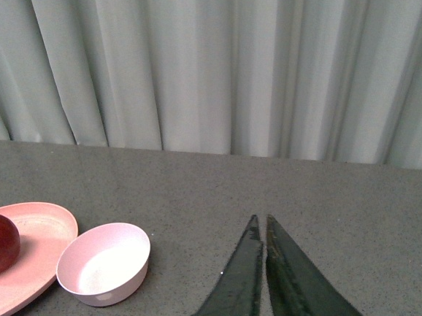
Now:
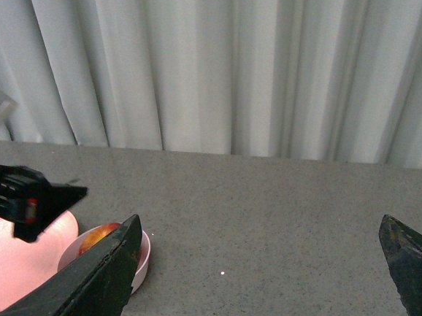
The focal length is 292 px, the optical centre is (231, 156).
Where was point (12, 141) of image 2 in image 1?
[11, 140]
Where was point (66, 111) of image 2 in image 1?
[65, 110]
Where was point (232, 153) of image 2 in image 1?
[232, 153]
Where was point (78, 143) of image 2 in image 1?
[77, 143]
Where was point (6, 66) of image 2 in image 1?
[5, 66]
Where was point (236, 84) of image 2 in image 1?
[235, 84]
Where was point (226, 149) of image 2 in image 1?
[226, 149]
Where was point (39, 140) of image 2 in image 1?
[38, 140]
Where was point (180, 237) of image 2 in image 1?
[180, 237]
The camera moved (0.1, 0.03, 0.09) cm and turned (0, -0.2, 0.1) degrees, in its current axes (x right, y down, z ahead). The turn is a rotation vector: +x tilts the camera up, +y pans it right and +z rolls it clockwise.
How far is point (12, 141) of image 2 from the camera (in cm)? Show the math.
Match in image 1: (11, 140)
Lens distortion: small
With the camera's turn undone = (11, 140) rotated by (0, 0.2, -0.1) degrees = (13, 140)
Disparity in x = 13 - 12 = 1 px, too small to triangulate
Estimated depth ≈ 79.2 cm
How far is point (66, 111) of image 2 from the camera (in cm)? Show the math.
Match in image 1: (65, 110)
Lens distortion: small
With the camera's turn undone = (65, 110) rotated by (0, 0.2, -0.1) degrees = (66, 110)
Disparity in y = 110 - 111 = -1 px, too small to triangulate
Estimated depth ≈ 70.0 cm
